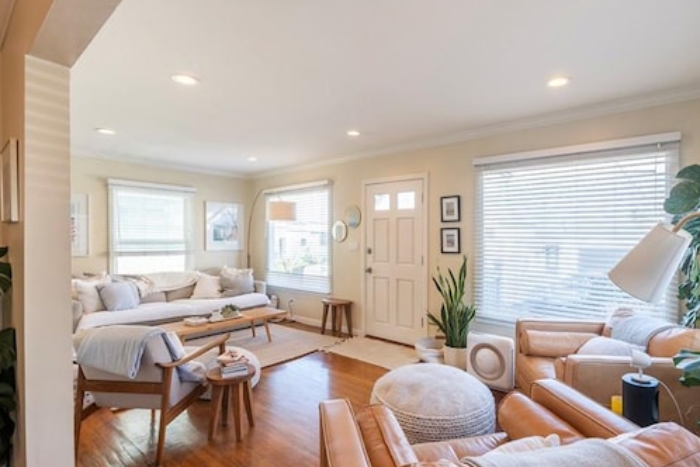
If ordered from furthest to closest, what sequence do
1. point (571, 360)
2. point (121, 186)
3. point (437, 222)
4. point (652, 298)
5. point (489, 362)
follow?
point (121, 186) → point (437, 222) → point (489, 362) → point (571, 360) → point (652, 298)

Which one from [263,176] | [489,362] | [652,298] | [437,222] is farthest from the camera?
[263,176]

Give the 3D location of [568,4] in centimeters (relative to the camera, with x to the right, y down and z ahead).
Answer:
(104, -108, 169)

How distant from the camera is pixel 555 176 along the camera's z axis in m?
3.27

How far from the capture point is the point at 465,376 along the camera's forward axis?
2140mm

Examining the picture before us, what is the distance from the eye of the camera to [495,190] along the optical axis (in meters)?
3.69

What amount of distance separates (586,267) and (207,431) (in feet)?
10.6

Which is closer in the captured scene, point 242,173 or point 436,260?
point 436,260

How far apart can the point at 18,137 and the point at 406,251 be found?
3508 millimetres

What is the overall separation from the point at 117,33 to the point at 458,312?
3.26m

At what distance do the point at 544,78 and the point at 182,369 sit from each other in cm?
308

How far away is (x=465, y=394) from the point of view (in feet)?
6.36

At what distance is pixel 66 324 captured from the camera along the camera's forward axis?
1730 millimetres

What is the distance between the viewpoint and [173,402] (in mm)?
2331

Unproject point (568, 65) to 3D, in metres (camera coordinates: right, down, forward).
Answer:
(1.42, -1.09, 2.30)

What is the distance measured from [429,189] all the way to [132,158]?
4084 millimetres

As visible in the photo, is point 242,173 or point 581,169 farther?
point 242,173

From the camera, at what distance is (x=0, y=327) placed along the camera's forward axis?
212cm

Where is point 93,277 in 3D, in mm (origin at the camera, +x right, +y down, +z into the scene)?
(-3064, 541, 4874)

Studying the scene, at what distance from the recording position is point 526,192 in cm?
346

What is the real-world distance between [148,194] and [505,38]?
526cm

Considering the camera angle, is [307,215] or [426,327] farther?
[307,215]

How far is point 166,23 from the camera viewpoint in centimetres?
206
